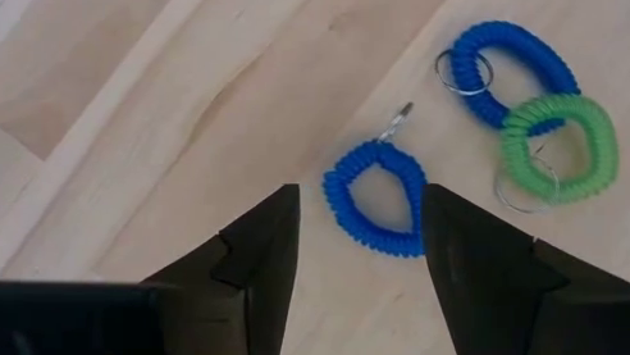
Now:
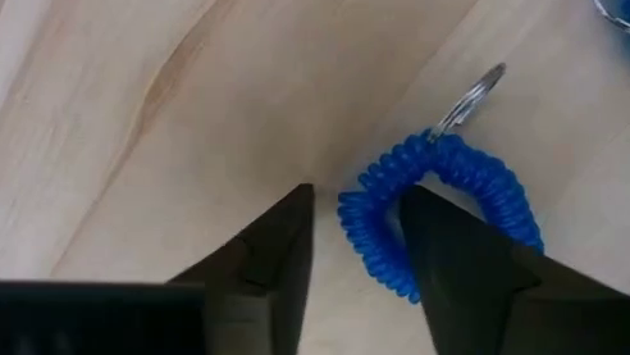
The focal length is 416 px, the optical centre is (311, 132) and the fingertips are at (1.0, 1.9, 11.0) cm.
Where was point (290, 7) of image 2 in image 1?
[286, 73]
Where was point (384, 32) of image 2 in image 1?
[338, 88]
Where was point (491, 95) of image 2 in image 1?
[406, 119]
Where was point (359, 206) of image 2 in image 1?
[335, 180]
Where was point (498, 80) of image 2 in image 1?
[408, 111]
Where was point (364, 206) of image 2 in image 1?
[333, 179]
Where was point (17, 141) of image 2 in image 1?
[110, 146]
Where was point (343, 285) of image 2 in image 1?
[323, 230]
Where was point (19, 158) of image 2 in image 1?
[110, 157]
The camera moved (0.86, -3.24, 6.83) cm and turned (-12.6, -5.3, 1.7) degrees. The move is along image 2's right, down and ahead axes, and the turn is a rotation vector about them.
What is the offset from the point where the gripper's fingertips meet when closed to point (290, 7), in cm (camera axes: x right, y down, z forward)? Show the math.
Match in image 1: (286, 73)
Lens distortion: small
Corrected for the turn = (286, 73) rotated by (12.6, 5.3, -1.7) degrees = (321, -25)
Disparity in y = -25 - 7 = -32 px
Pixels from centre = -25 - 132 = -157 px
Depth = (focal length * move down - pixels from centre * move ahead) / disparity = (416 * (-3.24) - (-157) * 6.83) / (-32) = (-1347.84 - (-1072.31)) / (-32) = -275.53 / (-32) = 8.6 cm
Right of the camera = (x - centre x) * depth / focal length = (290 - 311) * 8.6 / 416 = -0.4 cm
Down from the camera = (y - centre y) * depth / focal length = (7 - 132) * 8.6 / 416 = -2.6 cm
Offset = (right, down, depth) - fingertips = (-0.4, -2.6, 8.6) - (1.0, 1.9, 11.0) = (-1.4, -4.5, -2.4) cm
If I closed now, would that point be between the fingertips? no
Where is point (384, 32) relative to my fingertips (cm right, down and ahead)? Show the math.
Match in image 1: (338, 88)
Lens distortion: small
Corrected for the turn = (338, 88) rotated by (12.6, 5.3, -1.7) degrees = (377, -11)
Disparity in y = -11 - 32 = -43 px
Pixels from centre = -11 - 132 = -143 px
Depth = (focal length * move down - pixels from centre * move ahead) / disparity = (416 * (-3.24) - (-143) * 6.83) / (-43) = (-1347.84 - (-976.69)) / (-43) = -371.15 / (-43) = 8.6 cm
Right of the camera = (x - centre x) * depth / focal length = (384 - 311) * 8.6 / 416 = 1.5 cm
Down from the camera = (y - centre y) * depth / focal length = (32 - 132) * 8.6 / 416 = -2.1 cm
Offset = (right, down, depth) - fingertips = (1.5, -2.1, 8.6) - (1.0, 1.9, 11.0) = (0.5, -4.0, -2.4) cm
If I closed now, would that point be between the fingertips? no
